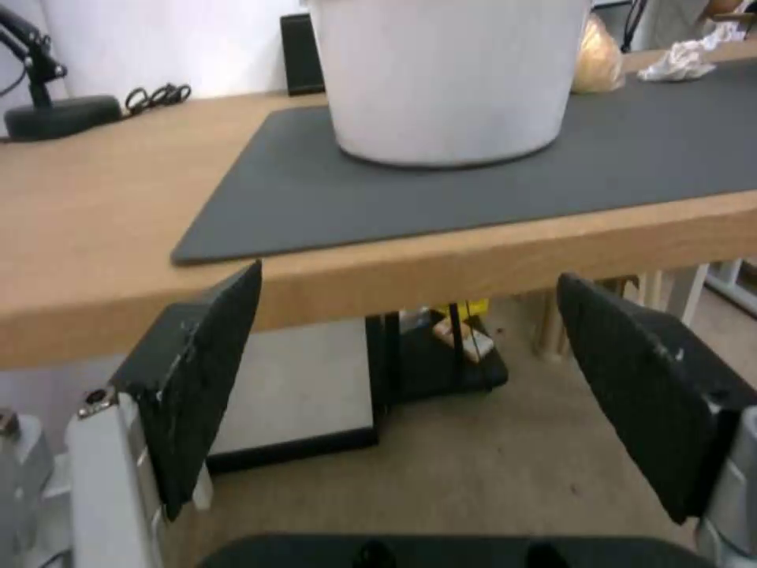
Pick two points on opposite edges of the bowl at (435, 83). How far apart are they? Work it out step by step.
True size ~ 17.8 cm
Edge pixels: (326, 83), (571, 83)
Apparent size = 571 - 326 = 245 px
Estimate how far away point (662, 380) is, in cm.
8.2
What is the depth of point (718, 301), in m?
1.533
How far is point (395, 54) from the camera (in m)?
0.237
